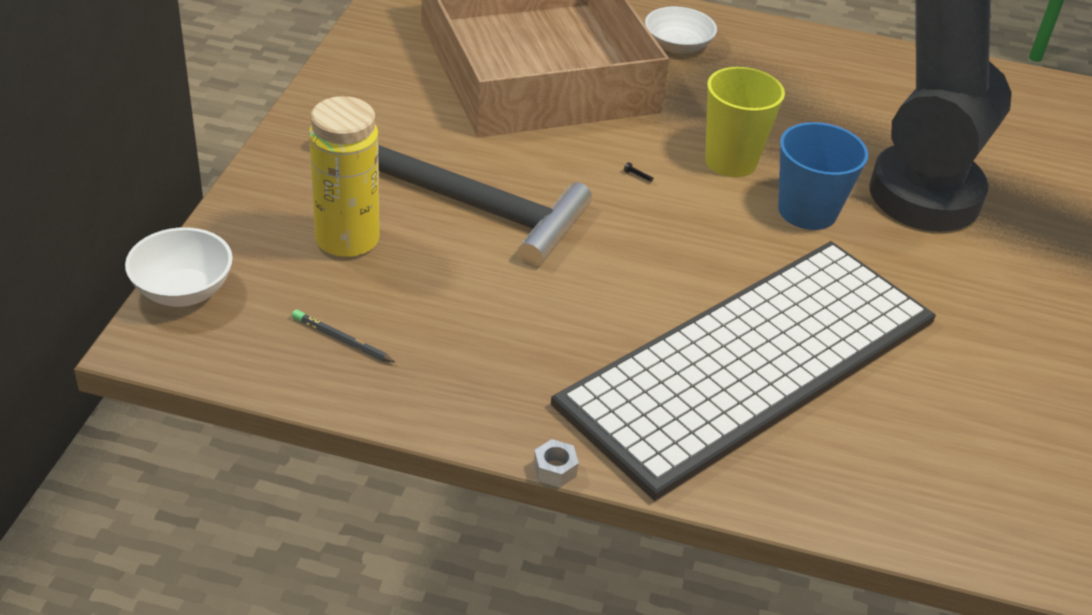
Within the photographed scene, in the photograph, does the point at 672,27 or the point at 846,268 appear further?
the point at 672,27

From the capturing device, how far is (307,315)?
1.183 meters

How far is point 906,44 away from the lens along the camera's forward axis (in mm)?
1619

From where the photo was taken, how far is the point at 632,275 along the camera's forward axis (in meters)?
1.266

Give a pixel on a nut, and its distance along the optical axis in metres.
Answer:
[558,454], 1.084 metres

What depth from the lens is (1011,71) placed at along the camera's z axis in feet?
5.215

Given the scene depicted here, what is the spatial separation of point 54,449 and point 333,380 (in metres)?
0.852

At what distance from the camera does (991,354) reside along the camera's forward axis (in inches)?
48.09

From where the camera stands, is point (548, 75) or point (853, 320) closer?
point (853, 320)

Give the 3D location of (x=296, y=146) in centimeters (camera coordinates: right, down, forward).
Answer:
(-25.8, -16.6, 137.8)

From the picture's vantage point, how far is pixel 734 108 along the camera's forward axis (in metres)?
1.325

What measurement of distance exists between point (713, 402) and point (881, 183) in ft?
1.198

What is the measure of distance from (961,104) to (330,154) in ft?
1.935

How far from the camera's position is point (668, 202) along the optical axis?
4.441 feet

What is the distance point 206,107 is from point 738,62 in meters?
1.258

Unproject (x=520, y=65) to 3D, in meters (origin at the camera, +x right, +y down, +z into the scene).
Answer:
(-0.029, -0.274, 1.515)

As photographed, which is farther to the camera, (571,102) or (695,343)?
(571,102)

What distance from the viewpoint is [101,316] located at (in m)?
1.868

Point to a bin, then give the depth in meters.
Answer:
(545, 48), 1.545 meters
